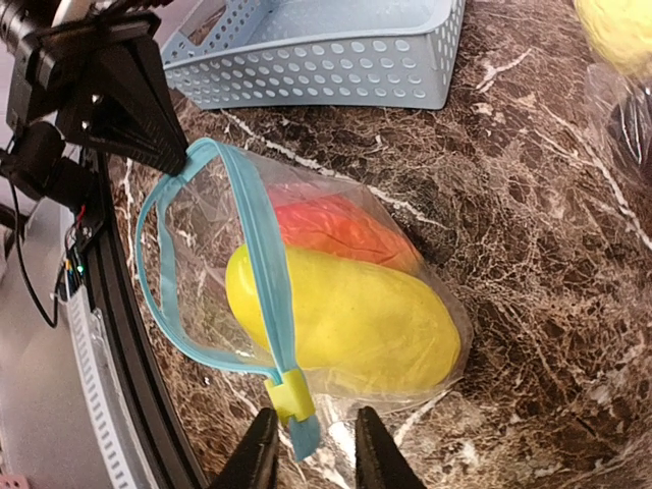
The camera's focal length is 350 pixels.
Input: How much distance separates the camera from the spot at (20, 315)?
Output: roughly 43.7 centimetres
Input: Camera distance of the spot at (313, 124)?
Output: roughly 28.3 centimetres
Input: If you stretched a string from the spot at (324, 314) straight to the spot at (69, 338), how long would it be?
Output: roughly 37.9 centimetres
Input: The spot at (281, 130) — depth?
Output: roughly 29.6 centimetres
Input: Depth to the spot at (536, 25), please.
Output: roughly 22.2 centimetres
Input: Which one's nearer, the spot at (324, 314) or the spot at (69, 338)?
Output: the spot at (324, 314)
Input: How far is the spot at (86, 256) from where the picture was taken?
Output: roughly 38.2 centimetres
